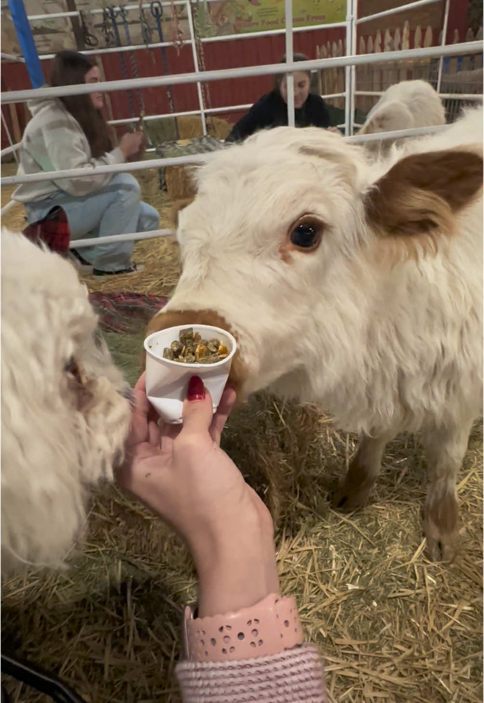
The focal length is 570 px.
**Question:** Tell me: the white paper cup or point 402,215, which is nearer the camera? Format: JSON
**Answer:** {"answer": "white paper cup"}

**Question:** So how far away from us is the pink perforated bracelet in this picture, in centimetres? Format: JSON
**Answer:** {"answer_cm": 34.0}

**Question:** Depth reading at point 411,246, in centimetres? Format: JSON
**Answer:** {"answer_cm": 49.5}

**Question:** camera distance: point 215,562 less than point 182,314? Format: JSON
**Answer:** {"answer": true}

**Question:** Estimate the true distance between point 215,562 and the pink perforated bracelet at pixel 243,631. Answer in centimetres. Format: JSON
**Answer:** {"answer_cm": 4.3}

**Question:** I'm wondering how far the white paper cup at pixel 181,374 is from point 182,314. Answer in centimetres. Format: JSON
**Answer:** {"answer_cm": 6.2}

